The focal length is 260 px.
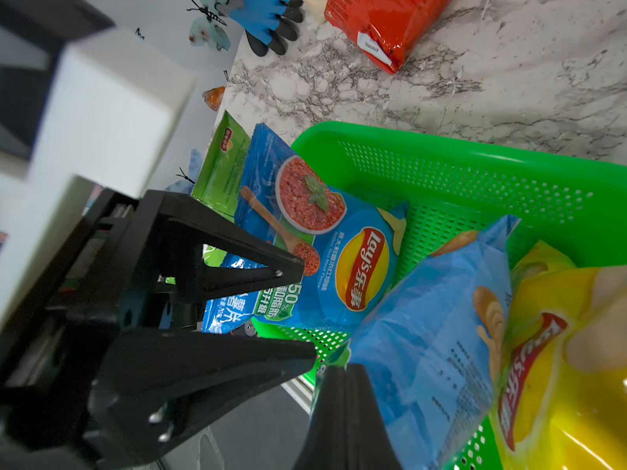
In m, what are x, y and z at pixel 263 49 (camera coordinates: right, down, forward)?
(-0.099, -0.351, 0.544)

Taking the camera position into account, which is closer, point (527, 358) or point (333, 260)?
point (527, 358)

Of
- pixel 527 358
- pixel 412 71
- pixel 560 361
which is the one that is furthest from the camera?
pixel 412 71

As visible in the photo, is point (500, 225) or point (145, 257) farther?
point (500, 225)

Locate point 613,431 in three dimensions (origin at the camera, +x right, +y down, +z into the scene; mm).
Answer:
(112, 69, 88)

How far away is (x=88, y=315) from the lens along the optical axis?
0.08m

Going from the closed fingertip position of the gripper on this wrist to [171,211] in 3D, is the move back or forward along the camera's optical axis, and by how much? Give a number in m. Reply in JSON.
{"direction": "forward", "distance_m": 0.028}

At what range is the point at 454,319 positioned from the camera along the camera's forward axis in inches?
4.65

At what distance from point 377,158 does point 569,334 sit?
233mm

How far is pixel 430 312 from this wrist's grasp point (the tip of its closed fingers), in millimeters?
54

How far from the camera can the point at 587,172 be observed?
0.17 metres

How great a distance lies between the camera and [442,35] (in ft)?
1.10

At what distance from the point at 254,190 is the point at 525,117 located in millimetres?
301

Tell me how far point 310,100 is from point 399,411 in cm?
46.7

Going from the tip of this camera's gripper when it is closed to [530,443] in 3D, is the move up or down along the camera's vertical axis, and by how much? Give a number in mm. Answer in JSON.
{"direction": "down", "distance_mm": 45}

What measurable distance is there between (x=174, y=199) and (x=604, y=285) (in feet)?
0.72

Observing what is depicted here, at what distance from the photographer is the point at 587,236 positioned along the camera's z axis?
0.21 metres

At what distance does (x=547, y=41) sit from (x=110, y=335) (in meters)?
0.43

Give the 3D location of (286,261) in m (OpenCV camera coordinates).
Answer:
(-0.014, 0.013, 0.145)

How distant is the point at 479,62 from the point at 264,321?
0.37 meters

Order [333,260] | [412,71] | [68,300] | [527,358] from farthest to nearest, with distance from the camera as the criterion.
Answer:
[412,71] → [333,260] → [527,358] → [68,300]

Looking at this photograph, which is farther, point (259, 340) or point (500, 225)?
point (500, 225)

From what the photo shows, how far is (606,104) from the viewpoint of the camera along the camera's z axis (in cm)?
23.1

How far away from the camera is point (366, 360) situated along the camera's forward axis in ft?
0.35

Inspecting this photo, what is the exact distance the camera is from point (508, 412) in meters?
0.14

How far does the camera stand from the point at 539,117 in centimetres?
26.2

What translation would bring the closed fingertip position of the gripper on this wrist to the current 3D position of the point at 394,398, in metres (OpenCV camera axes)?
(0.022, 0.009, 0.004)
